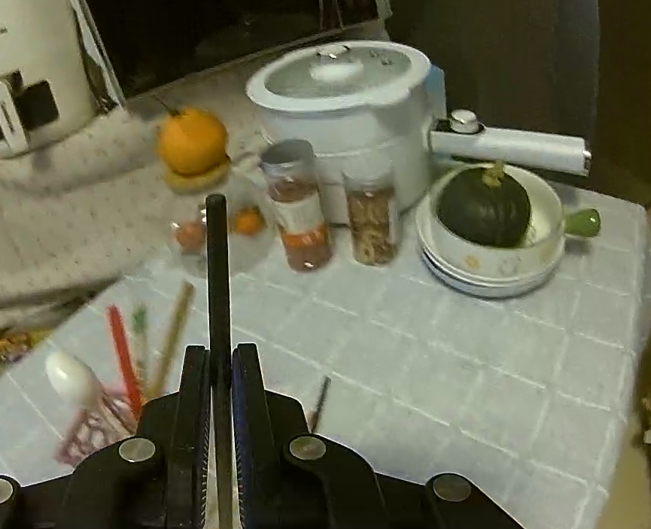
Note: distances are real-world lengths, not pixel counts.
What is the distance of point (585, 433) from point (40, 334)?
0.81m

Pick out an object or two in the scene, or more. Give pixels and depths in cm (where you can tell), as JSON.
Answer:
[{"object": "tan chopstick", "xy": [172, 329], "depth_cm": 50.0}, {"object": "thin black chopstick", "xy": [217, 267], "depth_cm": 12.5}, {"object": "grey checked tablecloth", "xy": [485, 374], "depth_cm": 41.1}, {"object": "white spoon", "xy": [71, 378], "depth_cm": 30.9}, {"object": "red stick", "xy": [125, 359]}]

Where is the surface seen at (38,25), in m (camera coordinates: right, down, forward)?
(-0.421, -0.369, 0.536)

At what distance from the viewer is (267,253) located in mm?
585

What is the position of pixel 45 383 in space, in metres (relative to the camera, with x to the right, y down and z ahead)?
(-0.319, 0.146, 0.458)

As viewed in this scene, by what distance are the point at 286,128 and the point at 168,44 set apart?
25.2 centimetres

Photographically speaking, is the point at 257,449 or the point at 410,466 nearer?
the point at 257,449

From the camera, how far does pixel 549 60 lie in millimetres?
621

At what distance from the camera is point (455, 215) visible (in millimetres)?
450

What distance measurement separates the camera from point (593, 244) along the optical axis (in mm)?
499

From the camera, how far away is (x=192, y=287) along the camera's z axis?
551mm

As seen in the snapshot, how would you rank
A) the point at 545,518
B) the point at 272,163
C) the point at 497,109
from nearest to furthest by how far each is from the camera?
the point at 545,518, the point at 272,163, the point at 497,109

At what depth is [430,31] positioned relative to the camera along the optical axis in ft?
2.83

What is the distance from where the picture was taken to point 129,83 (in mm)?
591

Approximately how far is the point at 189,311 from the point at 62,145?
38.0 cm

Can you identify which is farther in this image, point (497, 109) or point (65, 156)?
point (497, 109)

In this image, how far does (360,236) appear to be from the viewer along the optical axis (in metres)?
0.52

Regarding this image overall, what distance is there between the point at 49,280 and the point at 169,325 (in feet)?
1.18
